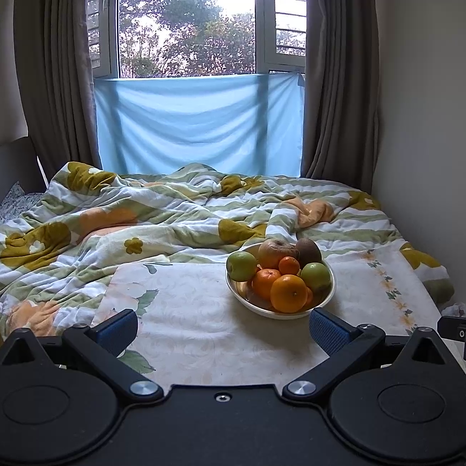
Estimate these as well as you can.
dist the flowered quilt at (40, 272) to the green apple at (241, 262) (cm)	75.2
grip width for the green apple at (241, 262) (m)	0.050
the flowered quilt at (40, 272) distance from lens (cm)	77.5
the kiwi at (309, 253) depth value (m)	0.469
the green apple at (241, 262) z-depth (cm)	43.2
